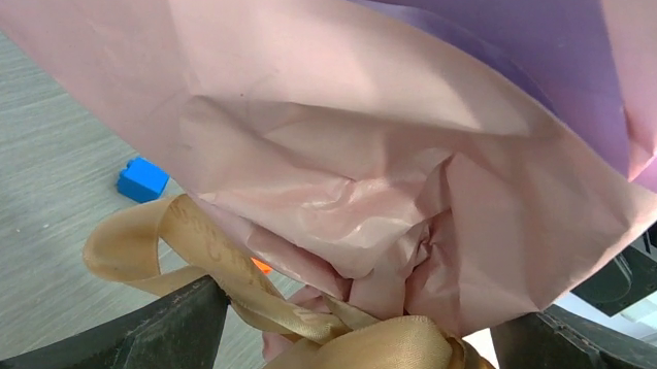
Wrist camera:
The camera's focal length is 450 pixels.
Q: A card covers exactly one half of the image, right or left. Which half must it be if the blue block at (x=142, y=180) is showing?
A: right
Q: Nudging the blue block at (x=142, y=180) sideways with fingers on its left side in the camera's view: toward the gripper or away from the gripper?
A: toward the gripper
